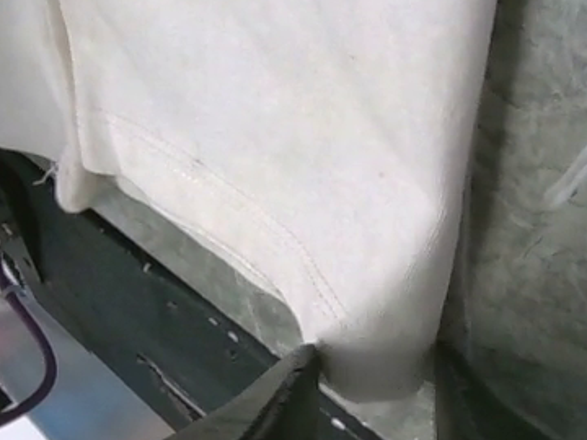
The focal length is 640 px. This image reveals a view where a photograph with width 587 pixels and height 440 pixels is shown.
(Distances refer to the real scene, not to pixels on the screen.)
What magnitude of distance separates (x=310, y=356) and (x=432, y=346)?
0.03 meters

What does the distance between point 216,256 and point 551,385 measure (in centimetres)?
12.2

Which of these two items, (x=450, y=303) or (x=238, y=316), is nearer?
(x=450, y=303)

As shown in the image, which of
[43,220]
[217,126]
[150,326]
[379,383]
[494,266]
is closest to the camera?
[494,266]

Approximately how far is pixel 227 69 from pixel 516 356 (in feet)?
0.29

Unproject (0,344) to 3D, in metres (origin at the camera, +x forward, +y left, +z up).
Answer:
(0.685, 0.291, -0.127)

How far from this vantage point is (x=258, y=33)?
135mm

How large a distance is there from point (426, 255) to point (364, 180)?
0.065 ft

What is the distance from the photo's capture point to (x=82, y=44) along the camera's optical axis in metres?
0.19

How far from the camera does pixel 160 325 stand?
278 mm

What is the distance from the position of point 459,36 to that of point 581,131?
2.3 centimetres

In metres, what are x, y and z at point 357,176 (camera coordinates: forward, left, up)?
(0.128, -0.013, 0.008)

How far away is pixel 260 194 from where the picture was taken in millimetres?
160

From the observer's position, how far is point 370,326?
13.4 centimetres

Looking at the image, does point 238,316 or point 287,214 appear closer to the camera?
point 287,214

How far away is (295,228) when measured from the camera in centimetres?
15.2

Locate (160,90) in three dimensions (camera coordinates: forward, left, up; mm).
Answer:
(175, 33, 33)

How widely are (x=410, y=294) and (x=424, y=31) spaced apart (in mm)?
51

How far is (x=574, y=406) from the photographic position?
119 millimetres

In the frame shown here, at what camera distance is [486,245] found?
0.12m

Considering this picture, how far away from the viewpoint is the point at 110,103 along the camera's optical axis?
198 millimetres

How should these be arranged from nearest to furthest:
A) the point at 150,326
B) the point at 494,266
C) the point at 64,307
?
1. the point at 494,266
2. the point at 150,326
3. the point at 64,307

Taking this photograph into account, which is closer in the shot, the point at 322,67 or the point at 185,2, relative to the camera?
the point at 322,67
